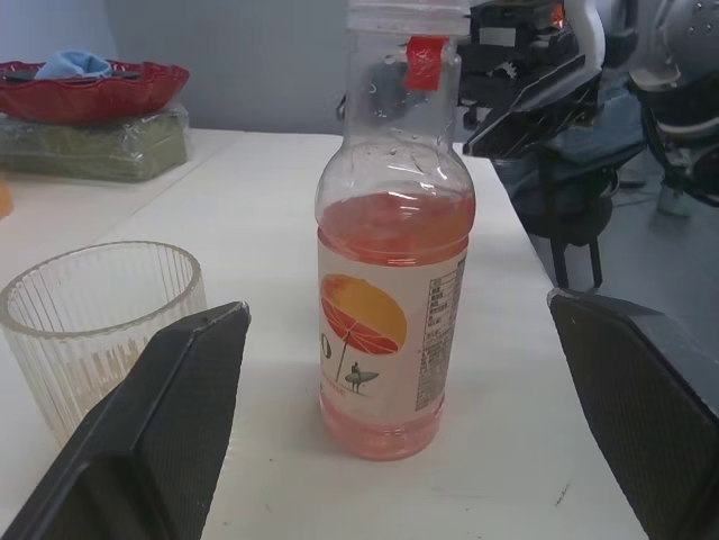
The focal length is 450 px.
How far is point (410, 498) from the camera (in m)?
0.19
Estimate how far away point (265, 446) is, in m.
0.21
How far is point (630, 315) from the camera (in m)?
0.07
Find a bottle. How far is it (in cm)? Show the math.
Location: (396, 191)
Opposite edges: (318, 230), (469, 230)
Size in pixels = 469 − 318 = 151 px
True size ≈ 5.6 cm
Distance = focal length × true size / size in pixels = 450 × 5.6 / 151 = 16.7 cm
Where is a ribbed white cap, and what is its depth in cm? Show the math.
Location: (418, 17)
Opposite edges: (348, 18), (467, 18)
Size in pixels = 467 − 348 = 119 px
True size ≈ 3.8 cm
Distance = focal length × true size / size in pixels = 450 × 3.8 / 119 = 14.4 cm
